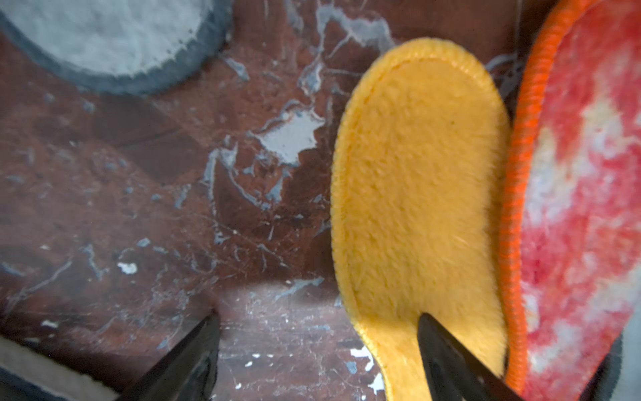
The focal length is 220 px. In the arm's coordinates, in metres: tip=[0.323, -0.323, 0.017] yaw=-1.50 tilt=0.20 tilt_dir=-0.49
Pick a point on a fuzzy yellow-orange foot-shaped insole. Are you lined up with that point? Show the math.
Fuzzy yellow-orange foot-shaped insole: pixel (421, 144)
Going straight down, the gripper lands at: (318, 317)
Offset right in the image ≈ 0.035 m
Offset up in the image ≈ 0.071 m
Image right, in the arm's axes = (cos(yaw), sin(yaw)) = (cos(-1.50), sin(-1.50)) = (0.071, -0.997)
Image up, in the arm's axes = (-sin(yaw), cos(yaw)) = (0.997, 0.071)
Move = offset right × image right + offset up × image up = 0.035 × (0.071, -0.997) + 0.071 × (0.997, 0.071) = (0.073, -0.030) m
Goal = tip + move = (0.323, -0.323) + (0.073, -0.030) = (0.396, -0.353) m
Distance to move = √(0.073² + (-0.030)²) = 0.079 m
Lined up (within 0.02 m)? 0.079 ≥ 0.02, so no
